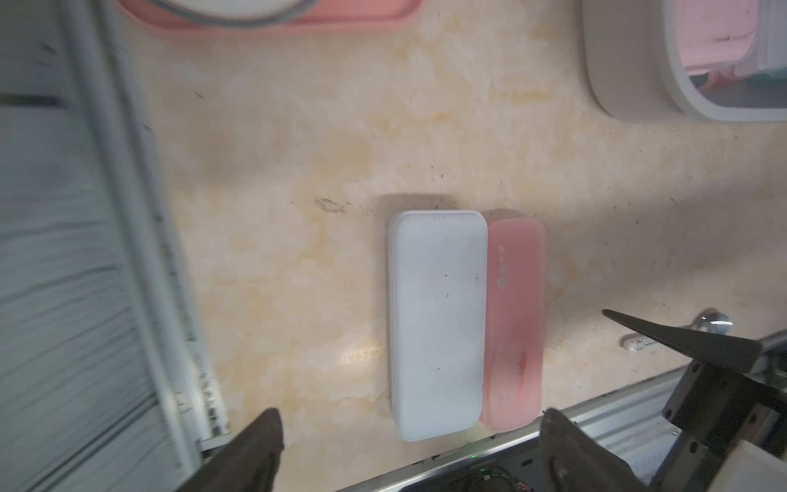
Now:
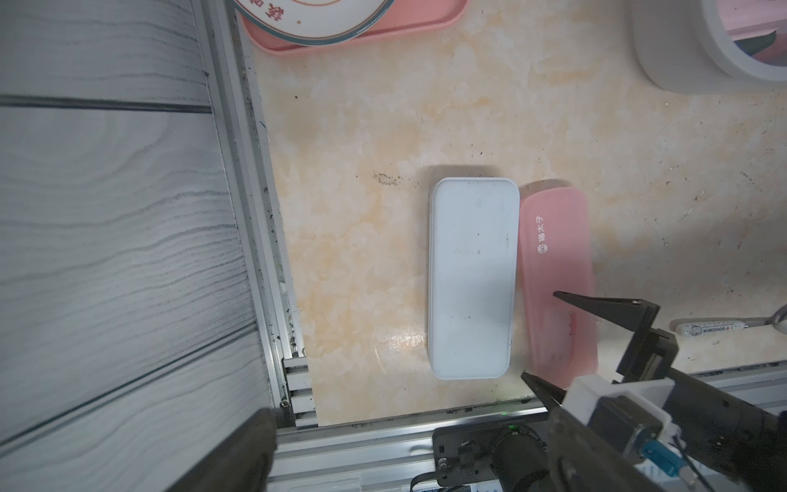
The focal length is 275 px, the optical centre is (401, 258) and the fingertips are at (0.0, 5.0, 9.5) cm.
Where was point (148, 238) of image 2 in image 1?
out of view
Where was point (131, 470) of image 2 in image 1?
out of view
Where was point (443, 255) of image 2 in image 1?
[407, 300]
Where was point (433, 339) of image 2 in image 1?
[399, 397]
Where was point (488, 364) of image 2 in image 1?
[459, 417]
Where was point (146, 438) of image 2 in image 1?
out of view
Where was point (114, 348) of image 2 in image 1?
out of view
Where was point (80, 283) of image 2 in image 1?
out of view
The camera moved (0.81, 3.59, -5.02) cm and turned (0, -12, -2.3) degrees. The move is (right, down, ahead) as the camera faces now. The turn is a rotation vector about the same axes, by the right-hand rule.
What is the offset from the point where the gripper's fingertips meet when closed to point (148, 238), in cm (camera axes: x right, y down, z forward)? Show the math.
Match in image 1: out of view, so can't triangulate
Depth: about 23.7 cm
Right of the camera: about -21.9 cm
Down from the camera: about -1.6 cm
Offset = (right, down, depth) - fingertips = (-21.9, -1.6, 23.7) - (0.0, 5.0, 9.5) = (-21.9, -6.6, 14.2) cm
Between the fingers? no
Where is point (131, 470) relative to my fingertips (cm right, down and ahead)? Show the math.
Match in image 1: out of view, so can't triangulate
Depth: about 21.4 cm
Right of the camera: about -21.1 cm
Down from the camera: about 15.4 cm
Offset = (right, down, depth) - fingertips = (-21.1, 15.4, 21.4) - (0.0, 5.0, 9.5) = (-21.1, 10.4, 11.9) cm
Between the fingers? no
